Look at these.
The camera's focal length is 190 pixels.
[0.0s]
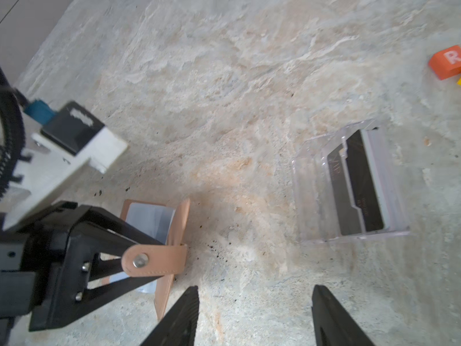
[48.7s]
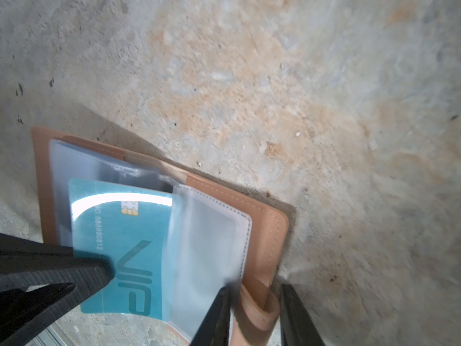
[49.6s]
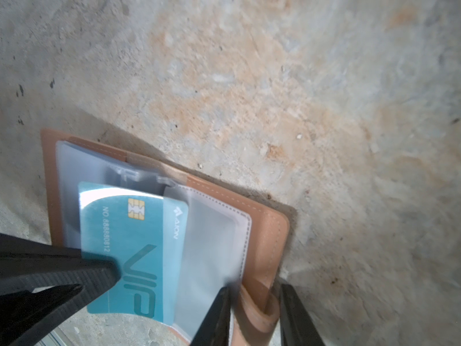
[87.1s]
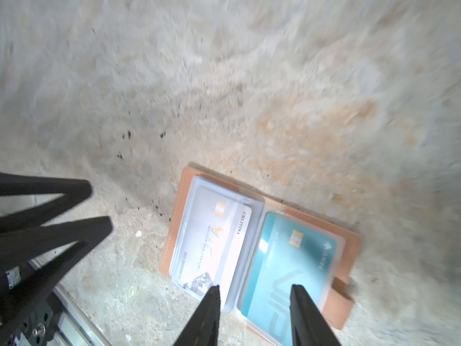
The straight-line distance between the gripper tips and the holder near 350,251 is 8.7 centimeters.
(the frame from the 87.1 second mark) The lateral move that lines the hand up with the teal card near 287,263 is 2.4 centimeters to the right.
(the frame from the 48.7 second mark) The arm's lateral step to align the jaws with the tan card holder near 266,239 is 0.4 centimeters to the right.
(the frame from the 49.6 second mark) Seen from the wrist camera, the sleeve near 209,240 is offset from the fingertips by 2.5 centimeters to the left.
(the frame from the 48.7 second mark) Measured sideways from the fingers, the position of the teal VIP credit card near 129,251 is 7.5 centimeters to the left.
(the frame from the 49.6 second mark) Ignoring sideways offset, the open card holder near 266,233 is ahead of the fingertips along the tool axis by 1.0 centimeters.
